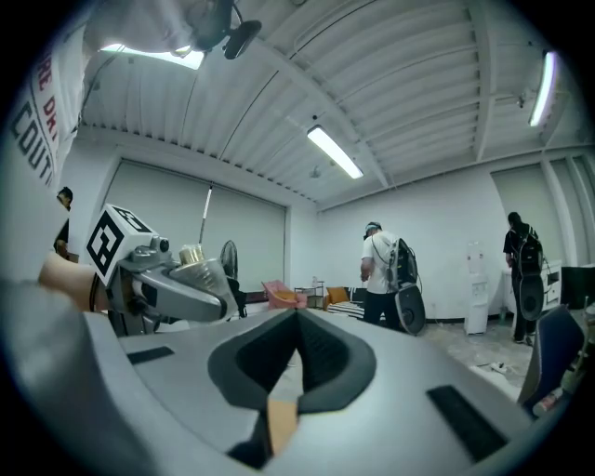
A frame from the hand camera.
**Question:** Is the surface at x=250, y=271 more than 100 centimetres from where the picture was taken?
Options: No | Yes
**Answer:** Yes

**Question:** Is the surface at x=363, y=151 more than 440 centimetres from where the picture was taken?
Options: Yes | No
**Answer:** No

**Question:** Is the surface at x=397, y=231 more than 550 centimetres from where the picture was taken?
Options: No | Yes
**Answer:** No

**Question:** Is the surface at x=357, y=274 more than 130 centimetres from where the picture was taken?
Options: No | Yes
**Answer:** Yes

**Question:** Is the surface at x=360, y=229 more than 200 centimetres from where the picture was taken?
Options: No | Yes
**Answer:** Yes

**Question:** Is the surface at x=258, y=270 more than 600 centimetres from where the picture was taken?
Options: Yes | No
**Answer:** No

